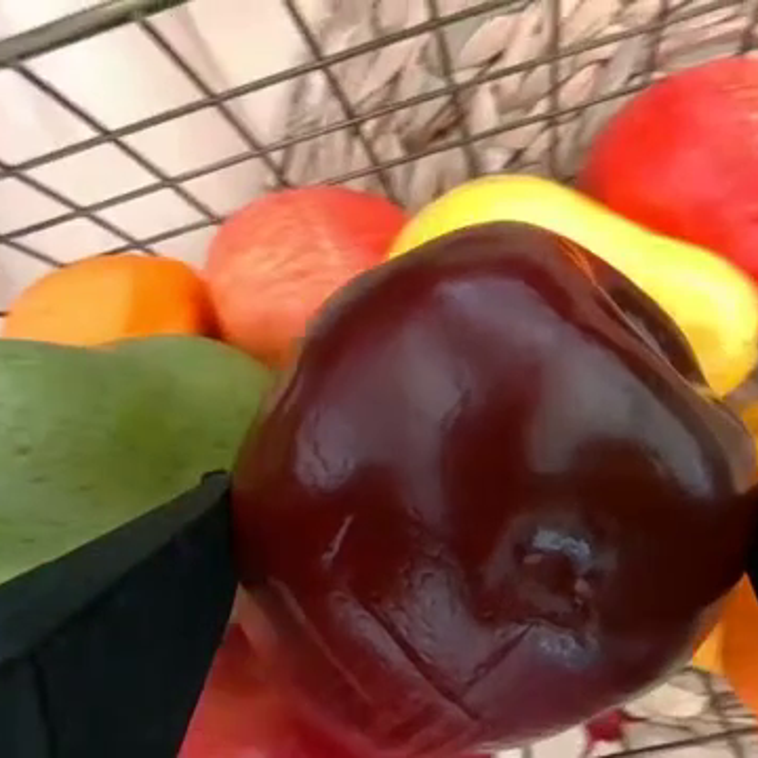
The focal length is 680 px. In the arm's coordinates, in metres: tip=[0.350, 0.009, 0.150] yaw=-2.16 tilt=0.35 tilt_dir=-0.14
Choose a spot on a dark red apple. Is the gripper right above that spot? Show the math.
Dark red apple: at (493, 495)
Going straight down, the gripper lands at: (503, 497)
Gap right in the image ~ 0.001 m
Gap up in the image ~ 0.006 m
Image right, in the arm's axes = (cos(yaw), sin(yaw)) = (cos(-2.16), sin(-2.16)) = (-0.556, -0.831)
Image up, in the arm's axes = (-sin(yaw), cos(yaw)) = (0.831, -0.556)
Move = gap right * image right + gap up * image up = 0.001 * (-0.556, -0.831) + 0.006 * (0.831, -0.556) = (0.004, -0.004) m
Goal = tip + move = (0.350, 0.009) + (0.004, -0.004) = (0.354, 0.005) m
Length of the move = sqrt(0.004**2 + (-0.004)**2) = 0.006 m
Lined up (within 0.02 m)? 0.006 < 0.02, so yes
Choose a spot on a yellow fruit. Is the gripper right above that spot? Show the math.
Yellow fruit: at (651, 262)
Going straight down, the gripper lands at: (503, 497)
Gap right in the image ~ 0.028 m
Gap up in the image ~ 0.043 m
Image right, in the arm's axes = (cos(yaw), sin(yaw)) = (cos(-2.16), sin(-2.16)) = (-0.556, -0.831)
Image up, in the arm's axes = (-sin(yaw), cos(yaw)) = (0.831, -0.556)
Move = gap right * image right + gap up * image up = 0.028 * (-0.556, -0.831) + 0.043 * (0.831, -0.556) = (0.020, -0.047) m
Goal = tip + move = (0.350, 0.009) + (0.020, -0.047) = (0.370, -0.038) m
Length of the move = sqrt(0.020**2 + (-0.047)**2) = 0.051 m
Lined up (within 0.02 m)? 0.051 >= 0.02, so no
